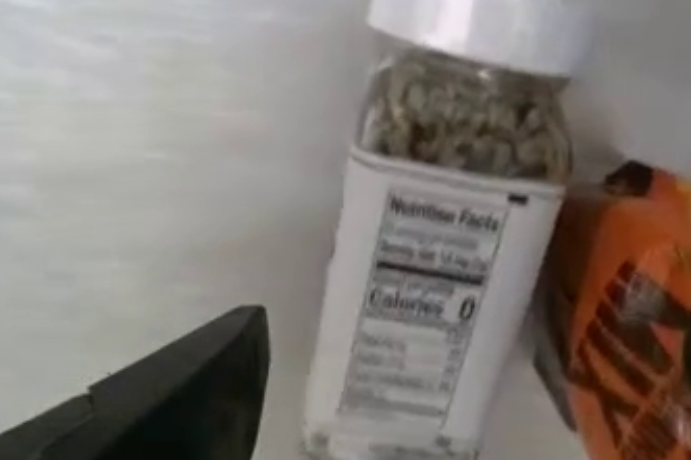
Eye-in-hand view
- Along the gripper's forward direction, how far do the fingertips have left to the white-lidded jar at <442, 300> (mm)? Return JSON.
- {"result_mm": 25}
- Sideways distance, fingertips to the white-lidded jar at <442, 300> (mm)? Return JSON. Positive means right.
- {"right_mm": -6}
